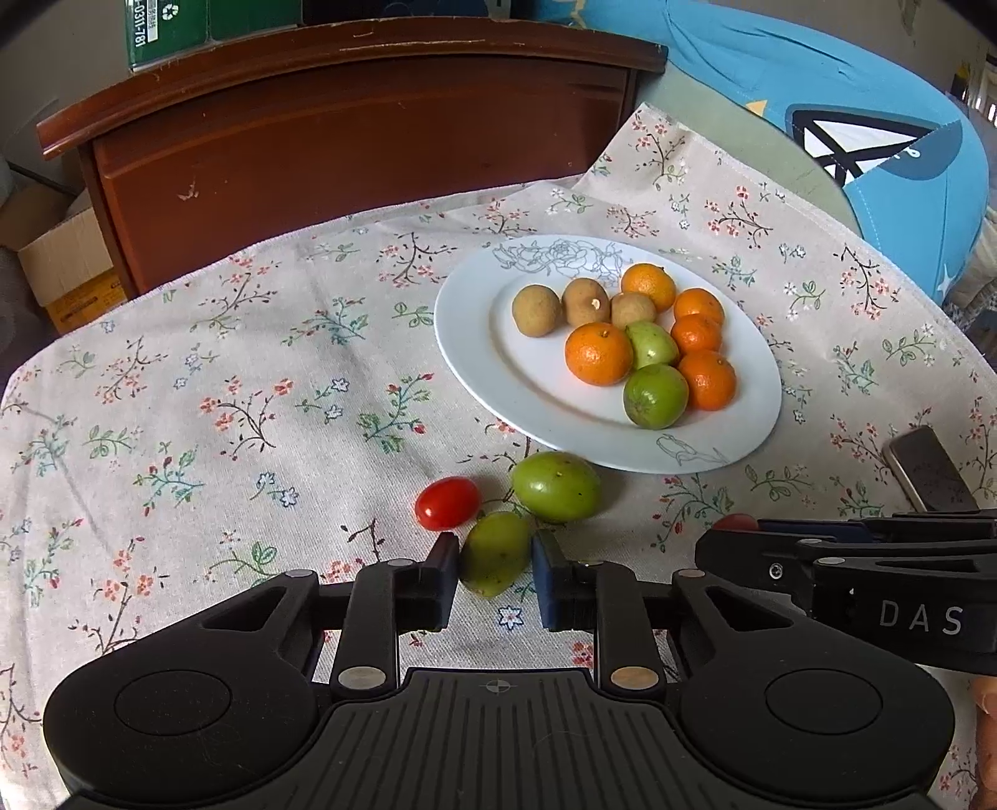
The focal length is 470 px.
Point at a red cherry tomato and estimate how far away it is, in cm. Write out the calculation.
Position in the image: (448, 501)
Edges: (416, 518), (476, 488)
Apparent size = sqrt((476 - 416)^2 + (518 - 488)^2) = 67 px
Real size ≈ 2.6 cm
Depth = focal length * real size / apparent size = 470 * 2.6 / 67 = 18.2 cm
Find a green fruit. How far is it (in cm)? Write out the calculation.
Position in the image: (559, 488)
Edges: (512, 486), (600, 486)
Apparent size = 600 - 512 = 88 px
Real size ≈ 3.4 cm
Depth = focal length * real size / apparent size = 470 * 3.4 / 88 = 18.2 cm
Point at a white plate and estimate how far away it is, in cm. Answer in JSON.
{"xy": [521, 378], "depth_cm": 22.5}
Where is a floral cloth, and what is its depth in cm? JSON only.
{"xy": [257, 417], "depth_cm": 20.5}
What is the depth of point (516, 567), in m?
0.146
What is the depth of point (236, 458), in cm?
19.1
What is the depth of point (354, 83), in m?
0.234
